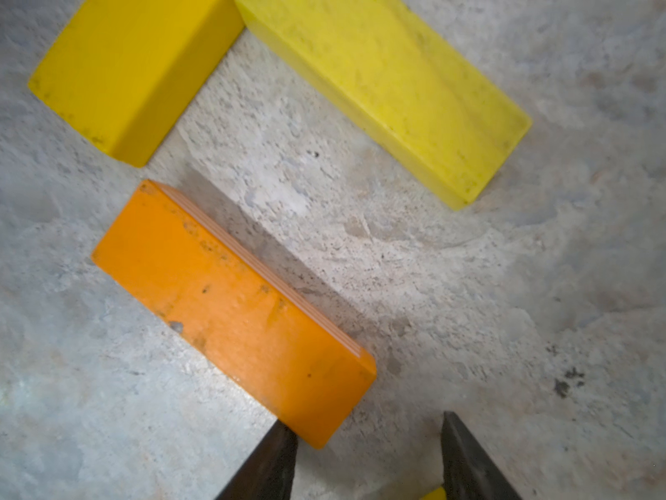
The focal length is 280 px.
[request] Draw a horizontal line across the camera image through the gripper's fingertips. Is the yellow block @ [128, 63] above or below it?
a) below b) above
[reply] b
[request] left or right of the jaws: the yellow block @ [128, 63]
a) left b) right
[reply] a
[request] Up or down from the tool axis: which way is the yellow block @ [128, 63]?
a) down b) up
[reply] b
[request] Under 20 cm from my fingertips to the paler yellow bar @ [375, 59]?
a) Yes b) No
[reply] a
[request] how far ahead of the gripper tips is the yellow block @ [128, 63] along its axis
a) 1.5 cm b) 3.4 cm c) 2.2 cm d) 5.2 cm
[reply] b
